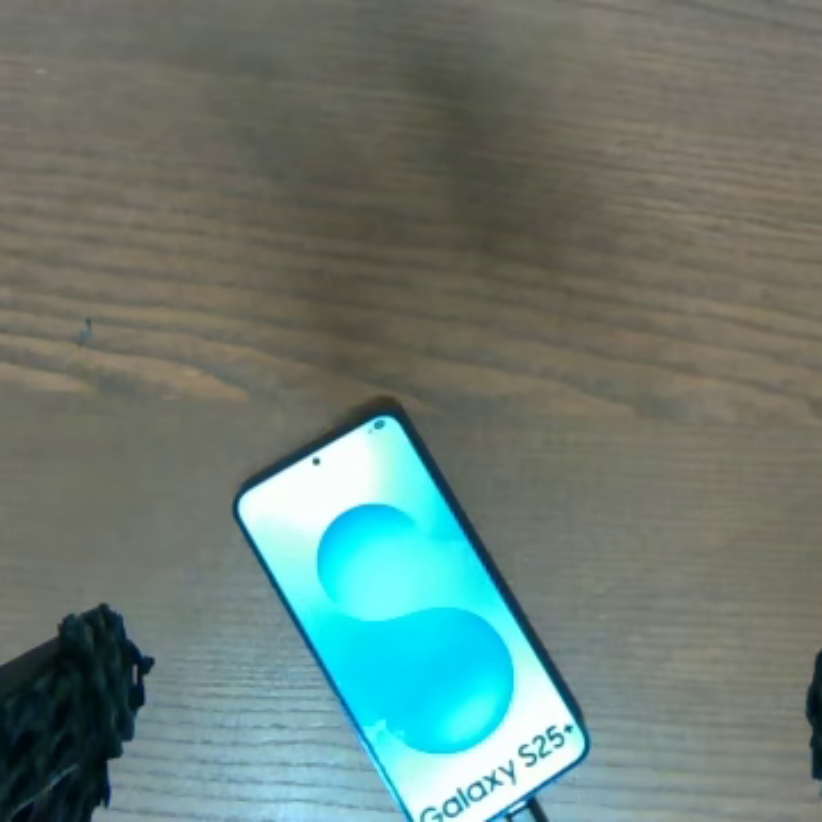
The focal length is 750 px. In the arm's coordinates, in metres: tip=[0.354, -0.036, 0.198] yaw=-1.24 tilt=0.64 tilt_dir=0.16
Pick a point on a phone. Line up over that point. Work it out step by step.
Phone: pixel (416, 622)
Where the gripper would land: (407, 586)
Gap right in the image ≈ 0.004 m
Gap up in the image ≈ -0.013 m
Image right, in the arm's axes = (cos(yaw), sin(yaw)) = (cos(-1.24), sin(-1.24)) = (0.325, -0.946)
Image up, in the arm's axes = (-sin(yaw), cos(yaw)) = (0.946, 0.325)
Move = gap right × image right + gap up × image up = 0.004 × (0.325, -0.946) + (-0.013) × (0.946, 0.325) = (-0.011, -0.008) m
New position = tip + move = (0.354, -0.036) + (-0.011, -0.008) = (0.343, -0.044) m
Length of the move = √((-0.011)² + (-0.008)²) = 0.014 m
Lined up to begin with (within 0.02 m)? 0.014 < 0.02, so yes
